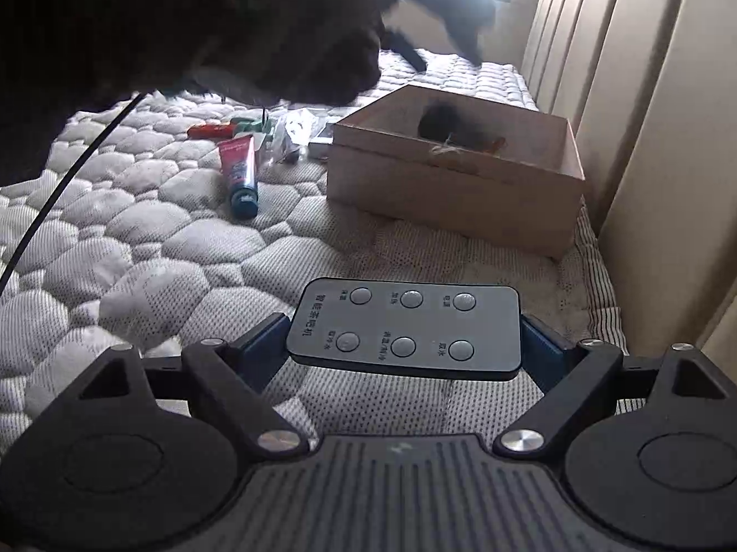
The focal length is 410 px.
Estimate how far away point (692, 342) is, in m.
0.165
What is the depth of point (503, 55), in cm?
204.0
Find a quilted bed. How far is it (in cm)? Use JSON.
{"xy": [135, 248], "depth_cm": 24.7}
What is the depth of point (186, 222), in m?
0.293
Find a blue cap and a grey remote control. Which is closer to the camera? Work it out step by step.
Blue cap: at (245, 205), depth ~ 30.9 cm
Grey remote control: at (403, 328), depth ~ 11.7 cm
Depths: 11.7 < 30.9
Closer: grey remote control
